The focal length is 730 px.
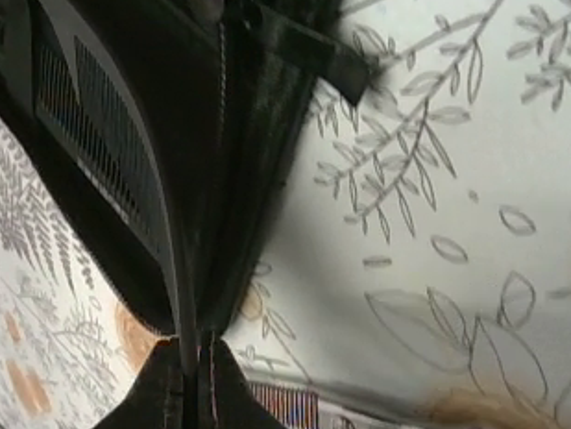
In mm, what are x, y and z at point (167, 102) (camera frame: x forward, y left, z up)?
(165, 27, 25)

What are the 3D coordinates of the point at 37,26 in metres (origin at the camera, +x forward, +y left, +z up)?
(0.205, 0.071, 0.054)

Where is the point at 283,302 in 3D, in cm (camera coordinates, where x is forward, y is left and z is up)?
(17.7, 0.1, -2.1)

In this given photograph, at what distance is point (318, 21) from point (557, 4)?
0.042 metres

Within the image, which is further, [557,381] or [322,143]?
[322,143]

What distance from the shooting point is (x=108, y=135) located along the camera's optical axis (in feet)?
0.606

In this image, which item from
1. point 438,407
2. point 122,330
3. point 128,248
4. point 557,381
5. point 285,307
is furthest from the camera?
point 122,330

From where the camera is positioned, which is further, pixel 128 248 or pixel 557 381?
pixel 128 248

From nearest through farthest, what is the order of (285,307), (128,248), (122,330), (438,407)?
(438,407)
(285,307)
(128,248)
(122,330)

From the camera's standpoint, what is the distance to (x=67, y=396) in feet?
1.165

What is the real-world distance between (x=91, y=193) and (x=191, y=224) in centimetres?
6.2

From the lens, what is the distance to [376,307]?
0.498ft

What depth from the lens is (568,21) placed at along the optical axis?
0.104m

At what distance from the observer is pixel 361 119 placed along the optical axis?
0.138m

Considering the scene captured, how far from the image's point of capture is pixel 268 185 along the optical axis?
6.31 inches

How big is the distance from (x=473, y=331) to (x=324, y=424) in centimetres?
5.8

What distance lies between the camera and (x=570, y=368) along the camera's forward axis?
12.1cm

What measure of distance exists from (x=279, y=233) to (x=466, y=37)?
6.8cm

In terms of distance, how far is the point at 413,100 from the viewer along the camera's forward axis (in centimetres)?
12.8

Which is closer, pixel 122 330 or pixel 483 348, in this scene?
pixel 483 348

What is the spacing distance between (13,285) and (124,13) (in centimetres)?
23.6

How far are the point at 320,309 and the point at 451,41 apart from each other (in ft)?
0.232

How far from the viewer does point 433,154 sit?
0.128 meters
